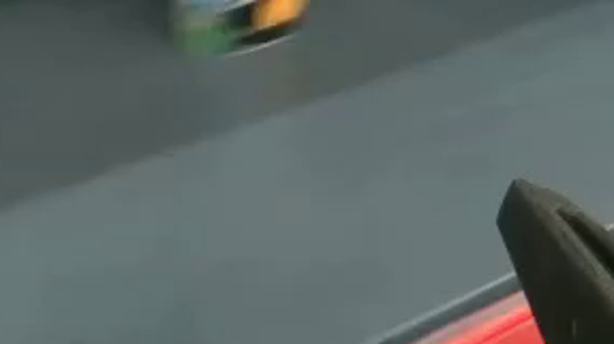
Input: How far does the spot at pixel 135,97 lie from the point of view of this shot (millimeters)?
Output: roughly 308 millimeters
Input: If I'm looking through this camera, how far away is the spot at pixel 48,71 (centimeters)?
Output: roughly 31.8 centimeters
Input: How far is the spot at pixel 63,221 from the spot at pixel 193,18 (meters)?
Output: roughly 0.134 meters
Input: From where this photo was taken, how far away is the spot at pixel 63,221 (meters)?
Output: roughly 0.253 meters
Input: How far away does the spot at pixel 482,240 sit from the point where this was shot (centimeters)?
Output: roughly 26.0 centimeters
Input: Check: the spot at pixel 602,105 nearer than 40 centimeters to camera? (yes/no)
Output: yes
